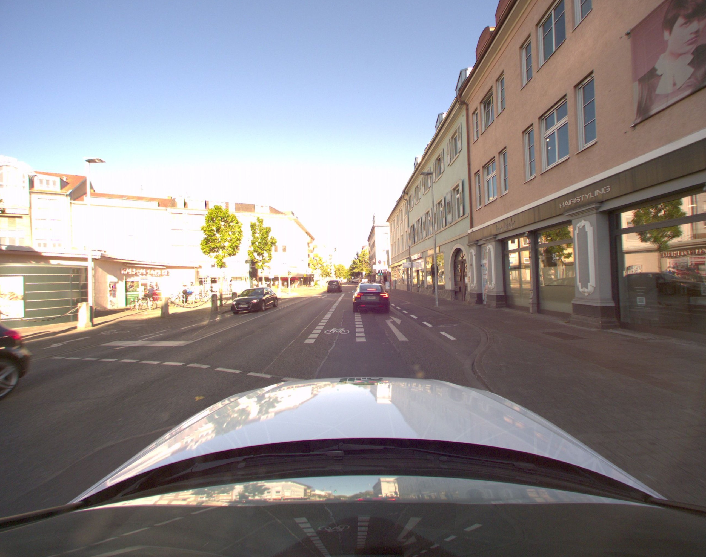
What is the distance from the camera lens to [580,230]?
723cm

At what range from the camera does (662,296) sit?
7021mm

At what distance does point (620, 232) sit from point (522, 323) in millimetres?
3278

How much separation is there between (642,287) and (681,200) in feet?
6.71

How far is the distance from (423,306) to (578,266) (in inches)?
315

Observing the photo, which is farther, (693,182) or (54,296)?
(54,296)

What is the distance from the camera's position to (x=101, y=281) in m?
19.1

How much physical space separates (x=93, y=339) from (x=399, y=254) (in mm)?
31249

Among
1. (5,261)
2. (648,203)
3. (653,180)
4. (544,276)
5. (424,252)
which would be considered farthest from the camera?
(424,252)

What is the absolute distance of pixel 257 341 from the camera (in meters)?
7.11

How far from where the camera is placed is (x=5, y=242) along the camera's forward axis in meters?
42.5

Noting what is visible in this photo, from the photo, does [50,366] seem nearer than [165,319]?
Yes

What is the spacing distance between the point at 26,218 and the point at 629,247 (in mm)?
69493

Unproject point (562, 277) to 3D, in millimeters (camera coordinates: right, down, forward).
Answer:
(6797, -20, 8478)

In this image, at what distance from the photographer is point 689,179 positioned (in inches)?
194

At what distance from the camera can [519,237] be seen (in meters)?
11.0

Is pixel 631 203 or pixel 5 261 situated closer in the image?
pixel 631 203

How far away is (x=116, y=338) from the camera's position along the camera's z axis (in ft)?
31.5

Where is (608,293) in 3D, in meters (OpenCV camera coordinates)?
(6.71, 0.38, 6.84)

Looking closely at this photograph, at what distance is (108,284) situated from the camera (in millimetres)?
19825

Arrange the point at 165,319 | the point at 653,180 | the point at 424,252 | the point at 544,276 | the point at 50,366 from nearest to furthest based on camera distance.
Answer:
1. the point at 50,366
2. the point at 653,180
3. the point at 544,276
4. the point at 165,319
5. the point at 424,252

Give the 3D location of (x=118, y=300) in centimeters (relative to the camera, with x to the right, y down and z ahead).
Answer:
(-1815, 165, 2095)

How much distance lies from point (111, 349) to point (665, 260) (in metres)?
15.6
